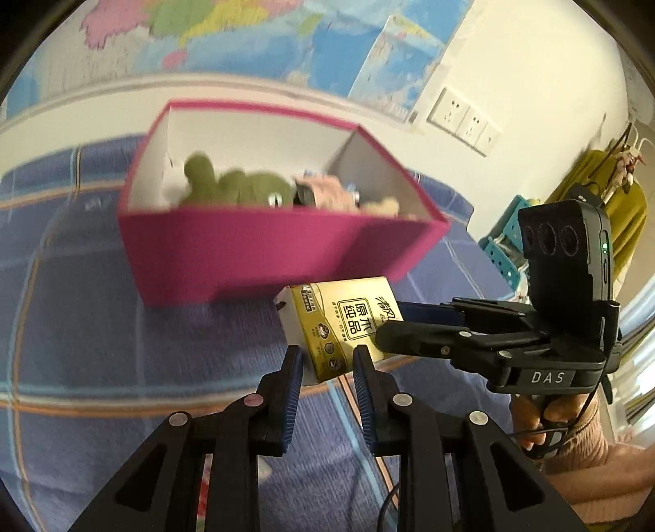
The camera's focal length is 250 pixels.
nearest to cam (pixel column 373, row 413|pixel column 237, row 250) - pixel column 373, row 413
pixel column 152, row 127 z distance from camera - 16.3 cm
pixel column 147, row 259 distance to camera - 13.4 cm
